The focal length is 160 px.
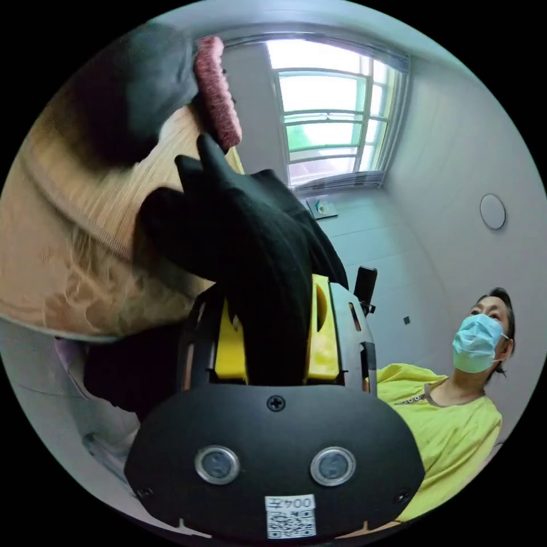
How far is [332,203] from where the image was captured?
301.7 cm

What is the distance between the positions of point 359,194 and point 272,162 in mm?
2054

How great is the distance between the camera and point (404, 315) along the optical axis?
2.121 meters

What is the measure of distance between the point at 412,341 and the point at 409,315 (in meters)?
0.442

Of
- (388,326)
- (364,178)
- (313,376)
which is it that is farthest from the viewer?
(364,178)

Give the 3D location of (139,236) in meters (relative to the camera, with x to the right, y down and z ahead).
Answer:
(-0.185, -0.059, 0.169)

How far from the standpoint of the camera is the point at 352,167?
8.937ft

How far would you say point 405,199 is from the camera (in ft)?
7.804

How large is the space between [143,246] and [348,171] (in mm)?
3928

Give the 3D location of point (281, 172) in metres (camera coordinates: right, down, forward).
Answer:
(0.122, -1.962, 2.593)

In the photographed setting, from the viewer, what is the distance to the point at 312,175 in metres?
2.956

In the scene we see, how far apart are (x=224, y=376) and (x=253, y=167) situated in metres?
3.074

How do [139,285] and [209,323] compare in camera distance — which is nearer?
[209,323]

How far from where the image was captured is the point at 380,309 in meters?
2.229

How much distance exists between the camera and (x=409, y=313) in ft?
6.949

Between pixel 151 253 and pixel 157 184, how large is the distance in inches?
5.54

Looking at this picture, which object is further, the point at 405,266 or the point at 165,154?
the point at 405,266

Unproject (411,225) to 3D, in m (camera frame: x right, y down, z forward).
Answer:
(2.817, -1.093, 2.473)

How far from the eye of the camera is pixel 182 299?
27.0 cm

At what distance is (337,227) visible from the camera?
9.274ft

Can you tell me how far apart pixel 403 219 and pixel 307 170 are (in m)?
2.298

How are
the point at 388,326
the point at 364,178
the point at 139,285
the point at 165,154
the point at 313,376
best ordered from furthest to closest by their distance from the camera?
the point at 364,178 > the point at 388,326 > the point at 165,154 > the point at 139,285 > the point at 313,376

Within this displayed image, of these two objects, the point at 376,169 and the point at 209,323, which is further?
the point at 376,169
